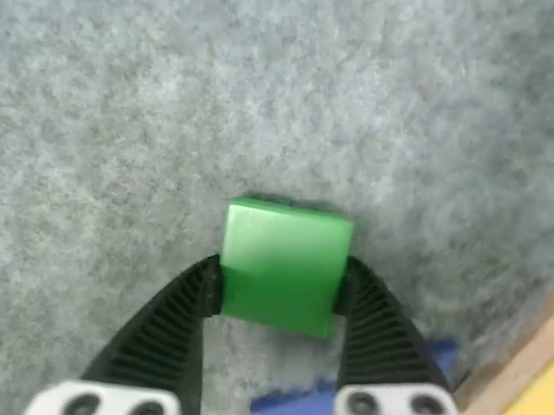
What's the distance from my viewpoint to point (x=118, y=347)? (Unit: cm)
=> About 8.5 centimeters.
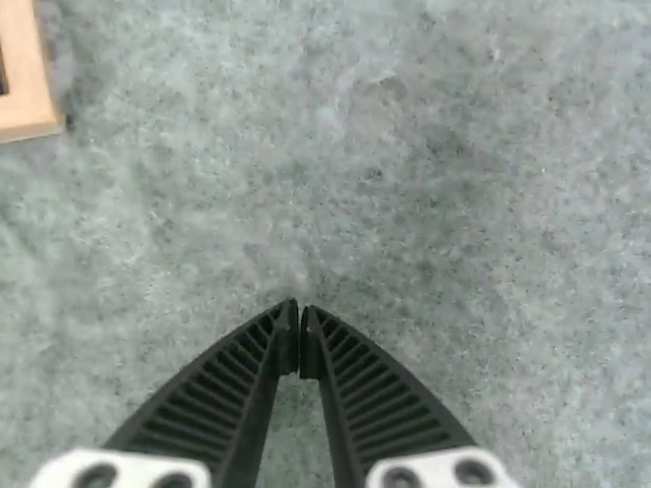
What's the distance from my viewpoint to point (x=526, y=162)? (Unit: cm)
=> About 16.1 centimeters.
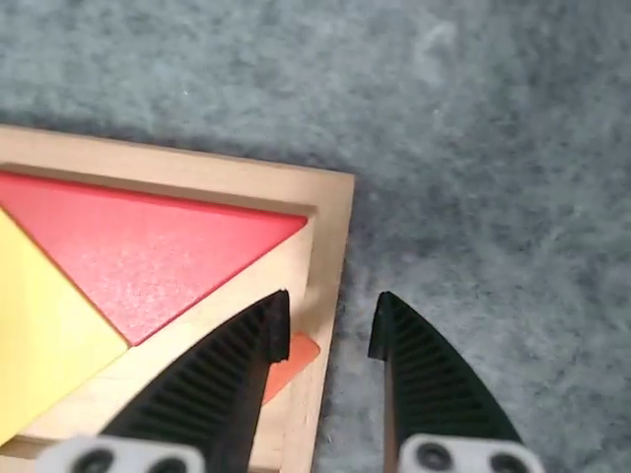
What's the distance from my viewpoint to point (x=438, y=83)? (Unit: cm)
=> About 13.2 centimeters.
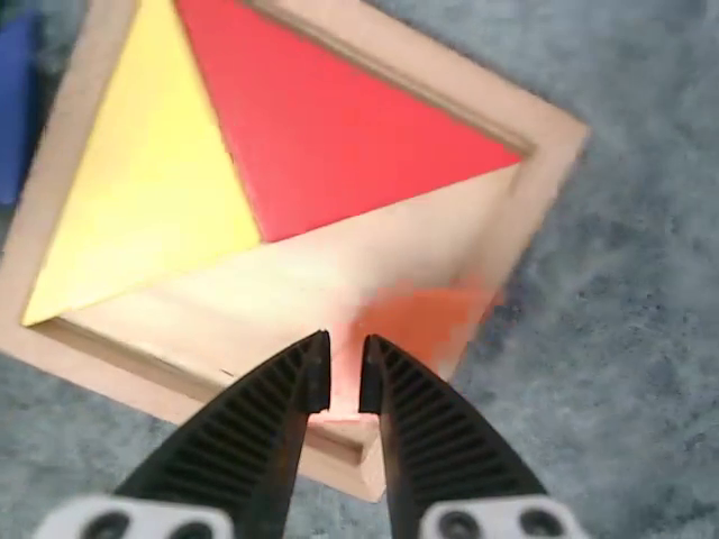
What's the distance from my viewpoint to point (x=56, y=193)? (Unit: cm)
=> About 13.5 centimeters.
